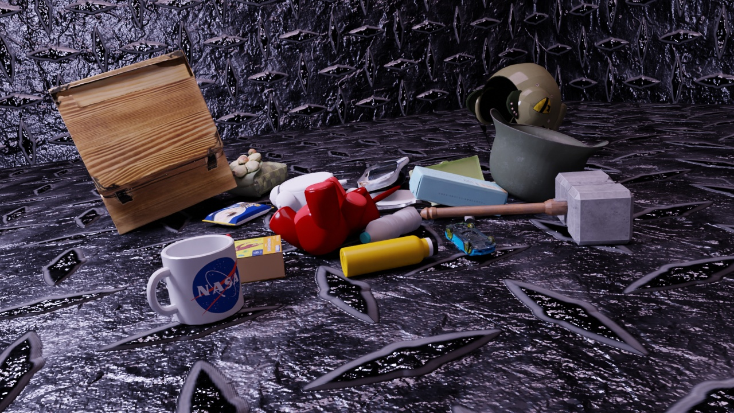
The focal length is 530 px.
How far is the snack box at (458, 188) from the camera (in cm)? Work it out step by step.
Edges: (409, 180), (506, 201)
True span parallel to the image plane ~ 19.0 cm
Apparent span = sqrt((506 - 409)**2 + (201 - 180)**2) = 99 px
Depth = focal length * true span / apparent span = 530 * 19.0 / 99 = 101.7 cm
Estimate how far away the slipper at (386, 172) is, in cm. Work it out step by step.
Edges: (357, 181), (407, 163)
True span parallel to the image plane ~ 12.8 cm
Apparent span = sqrt((407 - 357)**2 + (181 - 163)**2) = 53 px
Depth = focal length * true span / apparent span = 530 * 12.8 / 53 = 128.0 cm
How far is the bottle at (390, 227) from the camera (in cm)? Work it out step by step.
Edges: (359, 239), (420, 215)
True span parallel to the image plane ~ 11.2 cm
Apparent span = sqrt((420 - 359)**2 + (239 - 215)**2) = 66 px
Depth = focal length * true span / apparent span = 530 * 11.2 / 66 = 89.9 cm
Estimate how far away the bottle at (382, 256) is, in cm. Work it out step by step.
Edges: (341, 265), (437, 246)
True span parallel to the image plane ~ 14.6 cm
Apparent span = sqrt((437 - 341)**2 + (265 - 246)**2) = 98 px
Depth = focal length * true span / apparent span = 530 * 14.6 / 98 = 79.0 cm
